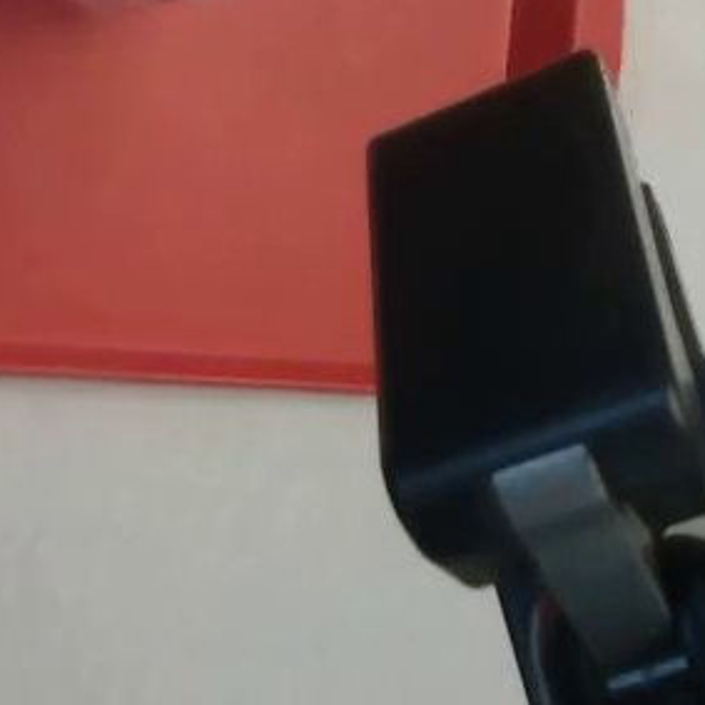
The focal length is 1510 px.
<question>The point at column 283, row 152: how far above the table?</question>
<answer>0.0 centimeters</answer>
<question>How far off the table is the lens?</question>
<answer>57.0 centimeters</answer>
